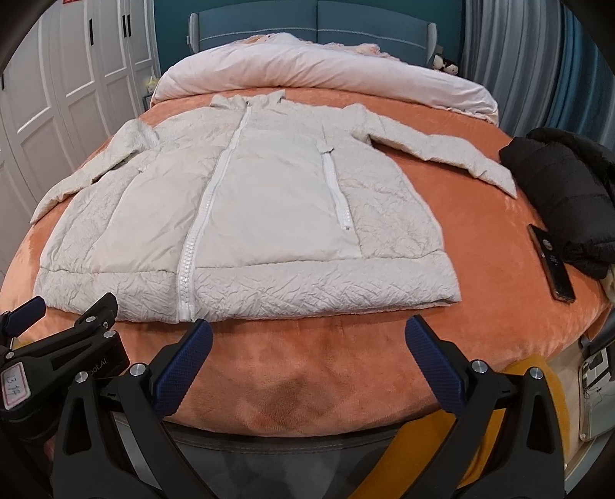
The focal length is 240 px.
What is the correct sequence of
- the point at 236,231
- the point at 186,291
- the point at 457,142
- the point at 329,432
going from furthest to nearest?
the point at 457,142, the point at 236,231, the point at 186,291, the point at 329,432

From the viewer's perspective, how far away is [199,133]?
1.338 feet

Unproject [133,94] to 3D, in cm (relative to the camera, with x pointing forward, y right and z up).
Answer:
(112.4, -133.3, 118.9)

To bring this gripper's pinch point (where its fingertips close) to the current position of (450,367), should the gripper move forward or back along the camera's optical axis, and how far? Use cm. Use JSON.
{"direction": "back", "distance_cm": 6.5}

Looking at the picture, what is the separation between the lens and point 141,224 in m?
0.204

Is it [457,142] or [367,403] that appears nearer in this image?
[367,403]

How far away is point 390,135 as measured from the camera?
382 millimetres

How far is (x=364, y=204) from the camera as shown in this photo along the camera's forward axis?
22.9 cm

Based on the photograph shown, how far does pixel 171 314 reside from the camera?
0.528 feet

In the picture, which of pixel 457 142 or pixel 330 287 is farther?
pixel 457 142

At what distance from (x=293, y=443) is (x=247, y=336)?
98mm

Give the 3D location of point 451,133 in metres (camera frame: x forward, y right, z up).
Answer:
(0.553, 0.439, 0.355)

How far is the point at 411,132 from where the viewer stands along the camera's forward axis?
0.427 metres

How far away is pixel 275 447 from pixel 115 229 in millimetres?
273

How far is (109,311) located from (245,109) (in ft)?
1.770

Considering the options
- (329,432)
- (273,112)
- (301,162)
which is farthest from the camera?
(273,112)

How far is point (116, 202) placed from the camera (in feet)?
0.816

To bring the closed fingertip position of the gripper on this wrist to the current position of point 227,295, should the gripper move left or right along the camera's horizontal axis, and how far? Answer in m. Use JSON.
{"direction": "left", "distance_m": 0.059}

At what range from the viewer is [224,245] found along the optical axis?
187mm

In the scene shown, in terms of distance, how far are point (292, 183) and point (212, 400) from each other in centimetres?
21.8

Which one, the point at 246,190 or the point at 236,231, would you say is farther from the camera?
the point at 246,190

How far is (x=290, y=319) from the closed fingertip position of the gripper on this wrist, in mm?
67

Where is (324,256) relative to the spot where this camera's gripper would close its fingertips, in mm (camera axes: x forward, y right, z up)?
(51, 12, 31)

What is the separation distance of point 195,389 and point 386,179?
291 millimetres

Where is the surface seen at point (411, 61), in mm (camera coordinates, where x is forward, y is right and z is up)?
(1221, 788, 1424)

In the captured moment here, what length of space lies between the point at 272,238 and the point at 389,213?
0.385 feet

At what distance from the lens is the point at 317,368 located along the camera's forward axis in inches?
6.50
